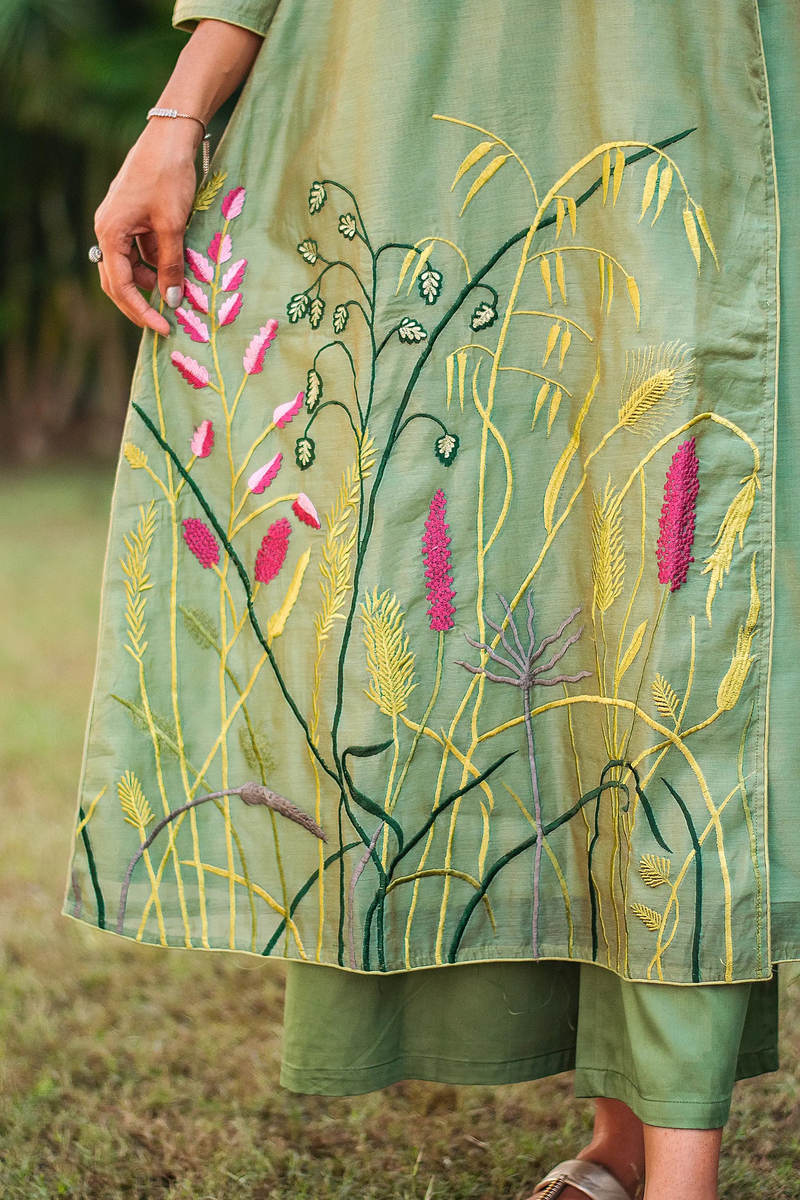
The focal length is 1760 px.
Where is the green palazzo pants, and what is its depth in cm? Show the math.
Pixel: (532, 1033)
Edge pixels: (284, 1023), (774, 1044)
Size in pixels = sqrt((774 - 284)**2 + (1044 - 1023)**2) = 490 px
Physical size ~ 37.0 cm
Distance = focal length * physical size / size in pixels = 1760 * 37.0 / 490 = 132.9 cm
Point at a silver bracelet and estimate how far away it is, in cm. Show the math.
Pixel: (190, 119)
Edge pixels: (166, 108), (210, 166)
Size in pixels = sqrt((210 - 166)**2 + (166 - 108)**2) = 73 px
Physical size ~ 5.5 cm
Distance = focal length * physical size / size in pixels = 1760 * 5.5 / 73 = 132.6 cm
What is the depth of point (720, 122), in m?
1.219
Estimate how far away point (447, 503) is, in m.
1.260
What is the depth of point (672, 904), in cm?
119.3
